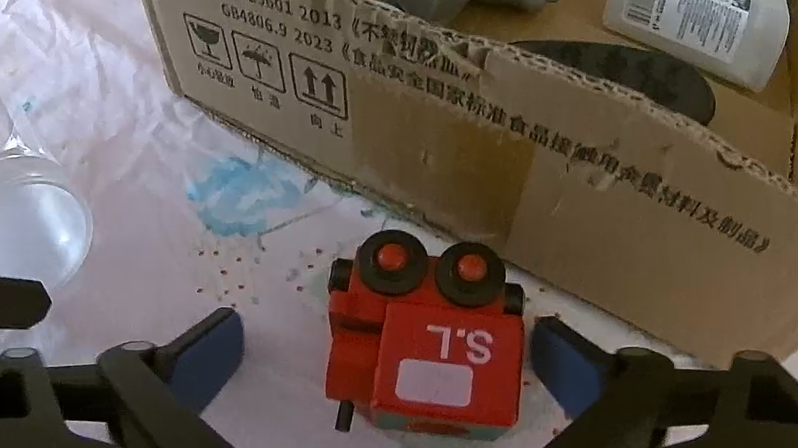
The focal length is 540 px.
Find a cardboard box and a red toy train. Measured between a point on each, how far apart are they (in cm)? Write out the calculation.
Cardboard box: pixel (743, 233), depth ≈ 10.4 cm
Red toy train: pixel (425, 333), depth ≈ 11.9 cm
Offset in the image plane ≈ 7.6 cm
Depth offset = 11.9 - 10.4 = 1.5 cm
Total distance = sqrt(offset in the image plane^2 + depth offset^2) = sqrt(7.6^2 + 1.5^2) = 7.7 cm
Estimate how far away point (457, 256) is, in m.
0.127
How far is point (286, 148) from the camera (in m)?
0.190
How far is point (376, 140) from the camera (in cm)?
15.7
